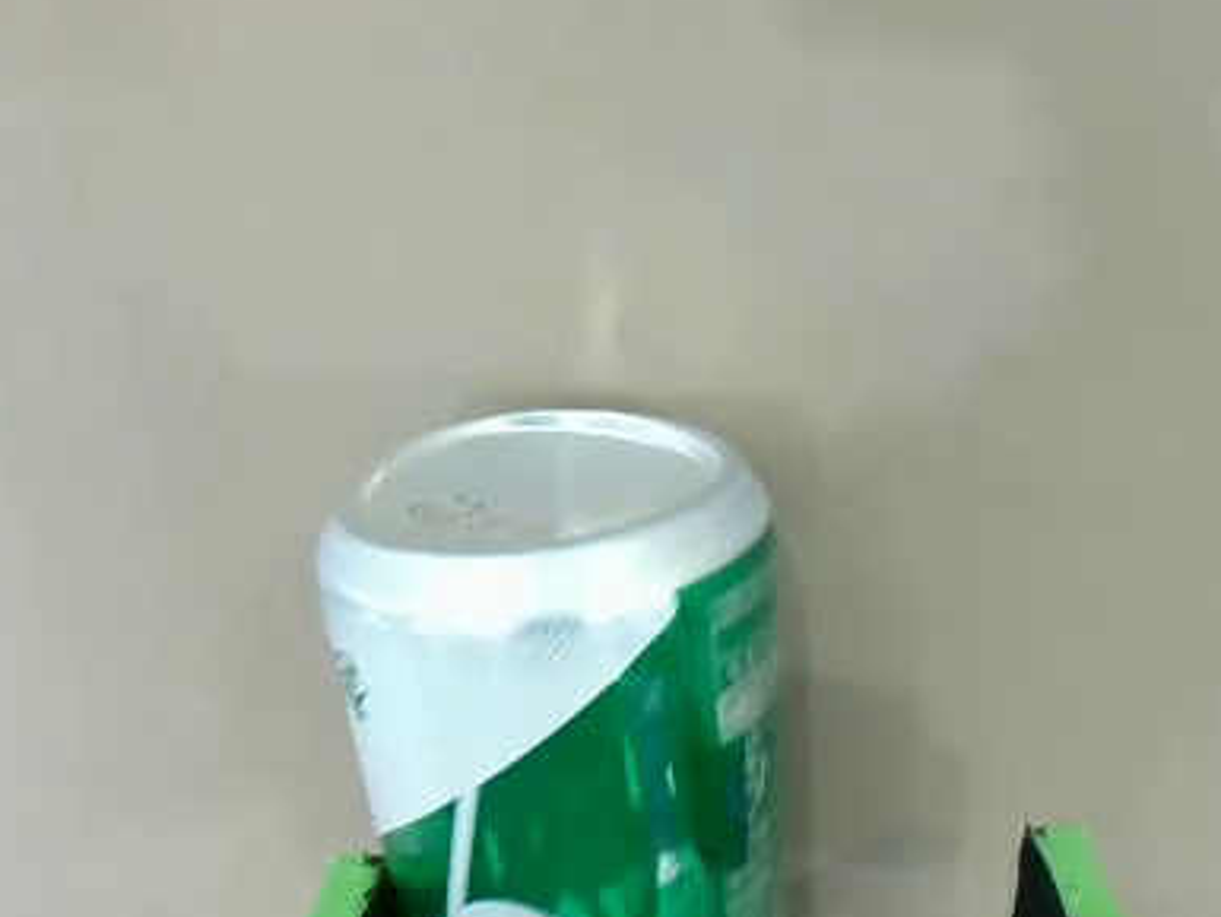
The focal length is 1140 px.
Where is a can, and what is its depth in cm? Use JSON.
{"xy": [543, 579], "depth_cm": 11.6}
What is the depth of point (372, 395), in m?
0.166
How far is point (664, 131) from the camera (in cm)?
14.1
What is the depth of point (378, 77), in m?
0.148
